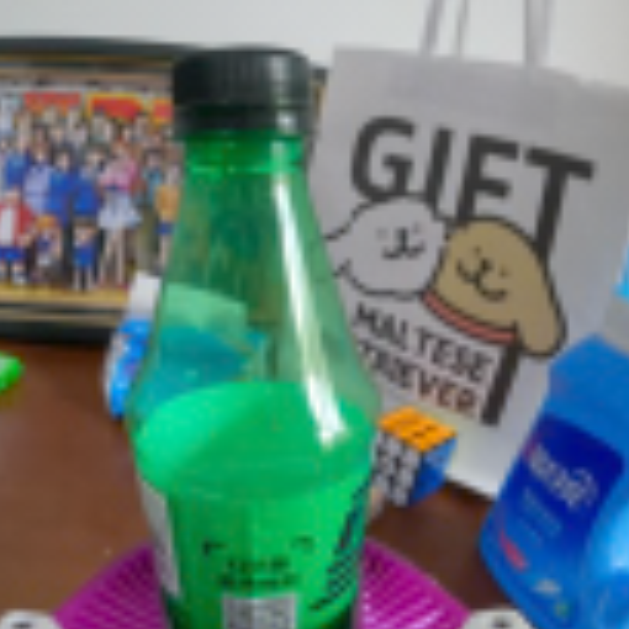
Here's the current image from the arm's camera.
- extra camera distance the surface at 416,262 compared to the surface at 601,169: 11.1 centimetres.
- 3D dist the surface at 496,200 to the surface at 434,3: 18.0 centimetres.
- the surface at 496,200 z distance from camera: 40.1 centimetres.
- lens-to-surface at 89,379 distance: 51.0 centimetres.
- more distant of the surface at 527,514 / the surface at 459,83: The surface at 459,83.
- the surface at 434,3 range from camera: 39.9 centimetres.
